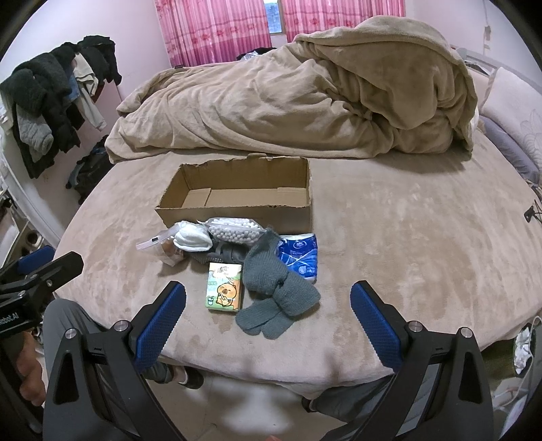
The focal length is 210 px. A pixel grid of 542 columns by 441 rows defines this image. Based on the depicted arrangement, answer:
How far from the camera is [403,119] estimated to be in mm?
367

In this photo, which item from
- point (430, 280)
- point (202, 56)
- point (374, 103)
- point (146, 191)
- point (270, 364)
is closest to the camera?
point (270, 364)

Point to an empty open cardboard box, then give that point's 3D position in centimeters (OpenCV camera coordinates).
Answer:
[237, 198], at (-5.7, -4.5, 39.1)

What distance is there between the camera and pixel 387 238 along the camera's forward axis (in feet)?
0.981

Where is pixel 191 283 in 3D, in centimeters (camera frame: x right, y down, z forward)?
(-11.6, 9.2, 29.4)

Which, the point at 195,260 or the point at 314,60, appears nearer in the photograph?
the point at 195,260

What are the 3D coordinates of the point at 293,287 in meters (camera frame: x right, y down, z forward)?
(0.029, 0.074, 0.231)

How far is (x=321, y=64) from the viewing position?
39.1 centimetres

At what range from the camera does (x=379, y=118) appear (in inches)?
16.66

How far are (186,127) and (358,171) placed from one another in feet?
1.500

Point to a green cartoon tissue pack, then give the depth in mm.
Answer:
[225,287], 258 mm

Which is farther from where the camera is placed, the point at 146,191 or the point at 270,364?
the point at 146,191

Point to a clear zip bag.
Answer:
[159, 246]

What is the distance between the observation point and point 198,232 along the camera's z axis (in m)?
0.263

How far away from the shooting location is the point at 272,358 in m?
0.222

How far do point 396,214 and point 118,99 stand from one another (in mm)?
2184

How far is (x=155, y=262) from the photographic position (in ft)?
1.058

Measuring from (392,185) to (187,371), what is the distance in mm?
784

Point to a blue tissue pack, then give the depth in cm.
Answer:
[300, 256], 27.8 cm

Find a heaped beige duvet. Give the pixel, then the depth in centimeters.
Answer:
(305, 98), 38.7 centimeters

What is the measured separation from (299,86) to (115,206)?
53.8cm

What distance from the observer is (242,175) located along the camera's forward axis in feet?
1.267
